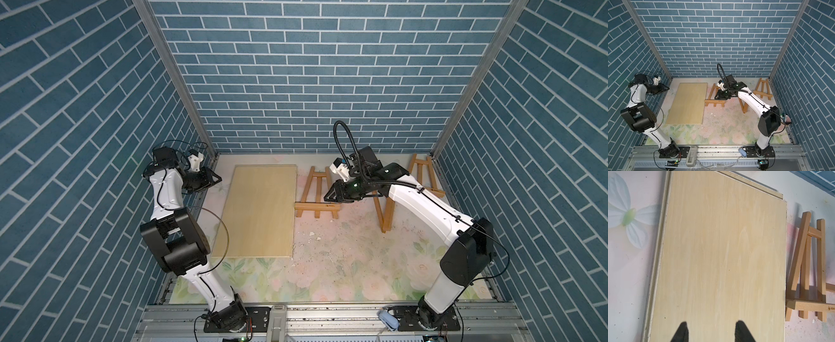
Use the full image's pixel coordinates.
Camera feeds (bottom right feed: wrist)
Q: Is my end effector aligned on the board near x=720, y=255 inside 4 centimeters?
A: no
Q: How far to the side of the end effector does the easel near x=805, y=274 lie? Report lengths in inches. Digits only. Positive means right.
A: 10.4
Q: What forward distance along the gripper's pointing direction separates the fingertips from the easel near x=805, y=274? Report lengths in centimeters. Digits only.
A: 27.6
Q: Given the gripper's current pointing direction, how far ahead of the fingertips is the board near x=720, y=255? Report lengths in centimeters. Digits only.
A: 19.6
